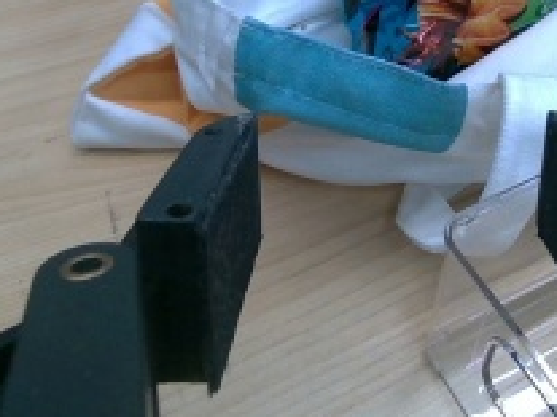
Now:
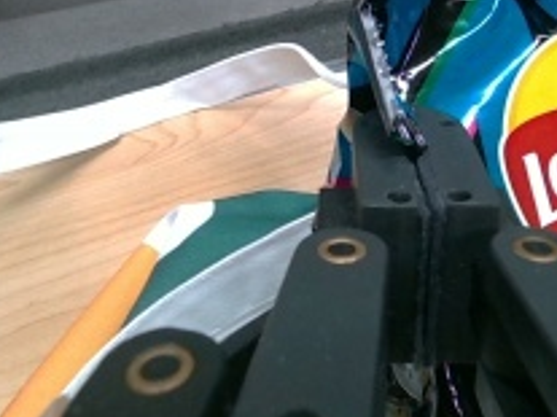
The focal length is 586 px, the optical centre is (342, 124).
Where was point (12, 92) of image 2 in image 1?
hidden
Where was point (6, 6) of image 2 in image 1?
hidden
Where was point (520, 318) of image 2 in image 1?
on the gripper
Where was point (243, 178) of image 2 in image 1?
out of view
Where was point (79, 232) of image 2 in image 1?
out of view
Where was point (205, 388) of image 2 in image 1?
on the gripper
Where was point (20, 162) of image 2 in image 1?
out of view
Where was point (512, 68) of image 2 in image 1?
out of view
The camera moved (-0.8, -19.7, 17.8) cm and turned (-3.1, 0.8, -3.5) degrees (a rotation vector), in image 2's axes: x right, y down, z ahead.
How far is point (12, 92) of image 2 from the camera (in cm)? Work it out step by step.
Same point in image 1: hidden, so can't triangulate
Depth by eye: about 120.3 cm
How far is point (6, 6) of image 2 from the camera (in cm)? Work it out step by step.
Same point in image 1: hidden, so can't triangulate
Depth by eye: about 139.7 cm
